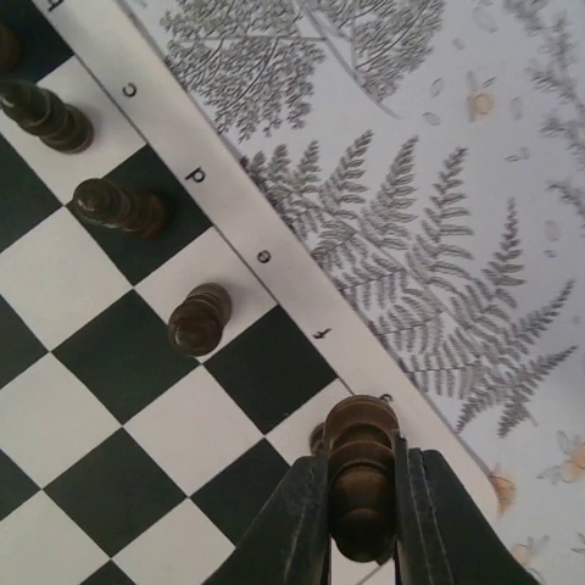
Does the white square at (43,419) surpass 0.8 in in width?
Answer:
yes
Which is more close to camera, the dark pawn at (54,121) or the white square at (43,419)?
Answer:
dark pawn
